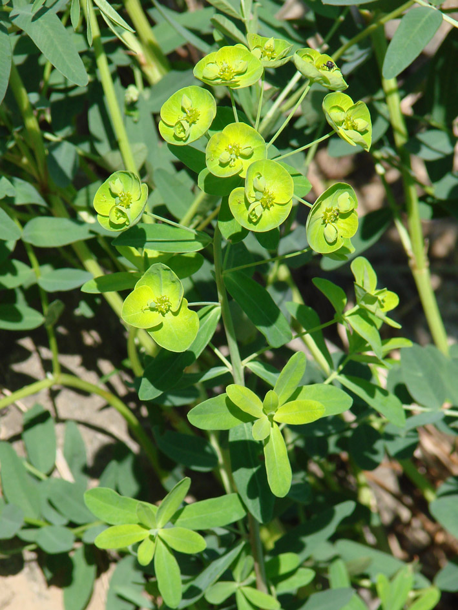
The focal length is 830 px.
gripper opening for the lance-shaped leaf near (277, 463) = 0.8 centimeters
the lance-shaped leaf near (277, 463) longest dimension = 2.7 centimeters
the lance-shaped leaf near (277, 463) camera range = 29.8 centimeters
